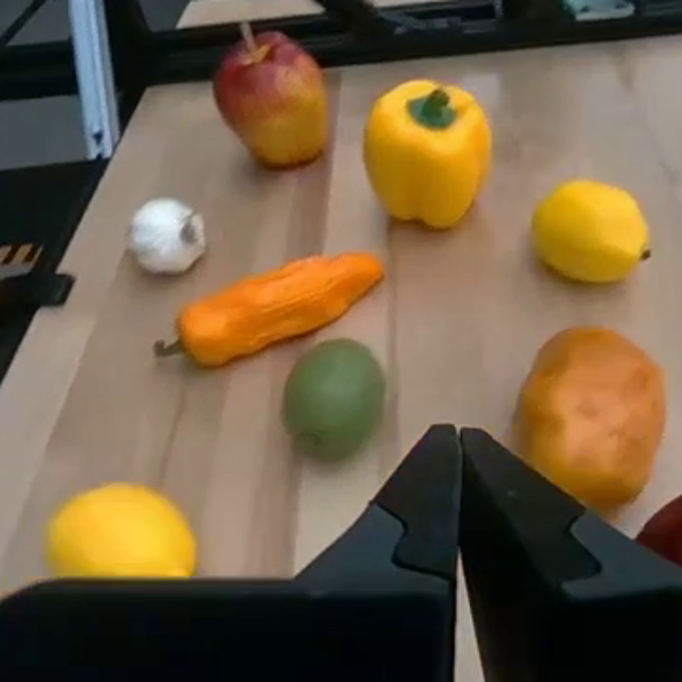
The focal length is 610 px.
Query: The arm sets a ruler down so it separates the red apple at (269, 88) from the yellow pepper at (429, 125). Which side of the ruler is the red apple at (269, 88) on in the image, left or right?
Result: Left.
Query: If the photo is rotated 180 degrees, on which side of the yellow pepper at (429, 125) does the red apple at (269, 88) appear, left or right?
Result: Right.
